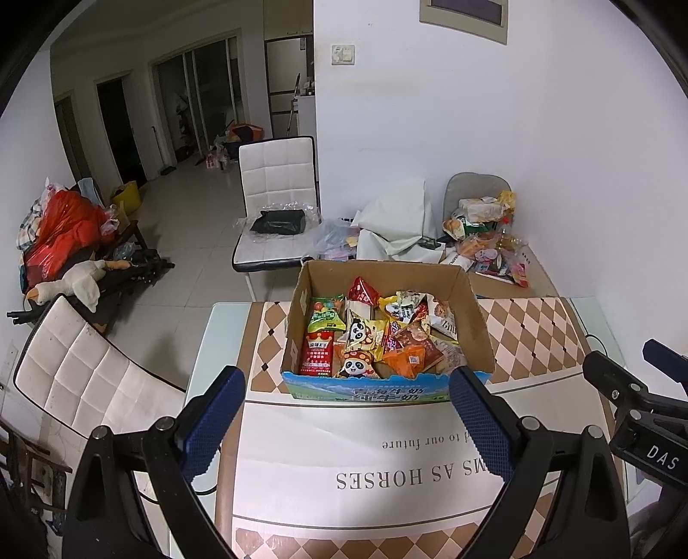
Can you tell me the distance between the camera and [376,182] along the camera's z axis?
3.653 ft

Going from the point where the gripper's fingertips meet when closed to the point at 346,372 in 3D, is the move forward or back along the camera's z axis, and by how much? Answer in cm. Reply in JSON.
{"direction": "forward", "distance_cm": 29.3}

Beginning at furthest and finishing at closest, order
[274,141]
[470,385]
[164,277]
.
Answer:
[164,277], [274,141], [470,385]

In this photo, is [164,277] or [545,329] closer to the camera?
[545,329]

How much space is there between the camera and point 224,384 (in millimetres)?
93

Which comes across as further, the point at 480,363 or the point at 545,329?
the point at 545,329

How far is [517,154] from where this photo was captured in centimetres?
91.4

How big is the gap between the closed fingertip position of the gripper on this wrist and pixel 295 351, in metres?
0.333

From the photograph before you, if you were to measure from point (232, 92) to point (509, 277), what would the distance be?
13.116ft

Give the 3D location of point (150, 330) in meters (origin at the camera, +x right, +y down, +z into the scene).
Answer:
(-1.240, 0.248, 1.329)

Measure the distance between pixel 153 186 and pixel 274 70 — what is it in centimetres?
238.7

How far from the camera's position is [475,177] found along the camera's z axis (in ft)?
3.389

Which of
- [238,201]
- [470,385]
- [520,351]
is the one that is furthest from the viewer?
[238,201]

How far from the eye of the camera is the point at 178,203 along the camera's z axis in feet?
7.920

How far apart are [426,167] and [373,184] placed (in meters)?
0.258

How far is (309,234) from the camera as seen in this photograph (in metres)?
1.219

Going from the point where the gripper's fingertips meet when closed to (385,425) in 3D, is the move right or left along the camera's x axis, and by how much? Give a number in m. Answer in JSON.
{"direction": "right", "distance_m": 0.068}

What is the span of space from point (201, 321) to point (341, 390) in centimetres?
131.4

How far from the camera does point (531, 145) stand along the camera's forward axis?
0.832 m

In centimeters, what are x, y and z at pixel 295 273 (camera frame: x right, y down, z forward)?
(-32.2, -11.4, 165.8)

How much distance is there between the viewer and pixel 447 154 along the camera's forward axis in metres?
0.989

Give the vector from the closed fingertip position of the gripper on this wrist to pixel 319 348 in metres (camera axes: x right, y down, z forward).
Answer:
(-0.050, 0.073, 0.356)

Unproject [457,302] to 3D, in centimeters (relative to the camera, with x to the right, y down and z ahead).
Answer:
(23.7, 2.4, 52.7)

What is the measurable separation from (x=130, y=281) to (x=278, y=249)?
122.6cm

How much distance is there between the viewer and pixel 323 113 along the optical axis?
884mm

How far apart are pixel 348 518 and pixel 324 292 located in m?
0.450
